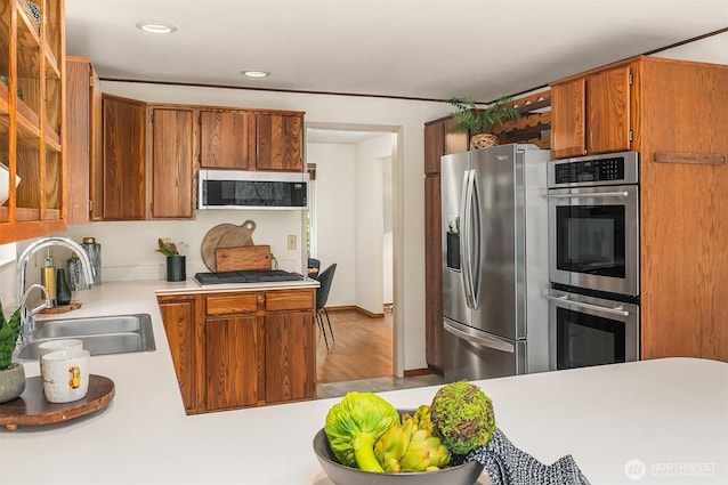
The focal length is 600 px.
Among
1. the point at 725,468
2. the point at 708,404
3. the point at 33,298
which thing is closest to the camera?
the point at 725,468

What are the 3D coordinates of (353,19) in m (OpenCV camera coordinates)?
(-0.05, -1.10, 2.97)

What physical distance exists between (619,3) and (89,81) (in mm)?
2605

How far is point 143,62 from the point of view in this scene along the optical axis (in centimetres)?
379

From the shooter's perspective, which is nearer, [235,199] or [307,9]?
[307,9]

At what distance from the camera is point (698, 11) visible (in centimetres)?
282

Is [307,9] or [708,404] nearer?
[708,404]

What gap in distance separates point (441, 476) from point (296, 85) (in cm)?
397

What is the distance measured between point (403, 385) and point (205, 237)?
193 centimetres

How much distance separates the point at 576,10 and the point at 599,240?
1111 millimetres

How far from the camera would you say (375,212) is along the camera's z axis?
26.2ft

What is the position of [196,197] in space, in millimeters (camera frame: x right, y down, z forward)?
(-1179, -314, 4234)

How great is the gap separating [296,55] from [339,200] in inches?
189

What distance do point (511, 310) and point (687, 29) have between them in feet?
5.72

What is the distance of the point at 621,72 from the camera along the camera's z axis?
2.92 meters

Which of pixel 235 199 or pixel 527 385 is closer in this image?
pixel 527 385

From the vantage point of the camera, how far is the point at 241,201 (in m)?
4.29

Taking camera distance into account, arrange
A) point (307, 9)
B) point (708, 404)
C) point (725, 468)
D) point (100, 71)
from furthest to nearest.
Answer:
point (100, 71) > point (307, 9) > point (708, 404) > point (725, 468)

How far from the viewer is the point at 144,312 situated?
9.77 feet

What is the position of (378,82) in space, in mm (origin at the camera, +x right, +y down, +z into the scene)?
(105, -1170, 4395)

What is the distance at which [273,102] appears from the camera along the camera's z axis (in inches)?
183

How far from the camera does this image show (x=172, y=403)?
150cm

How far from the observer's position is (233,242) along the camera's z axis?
4.59 metres
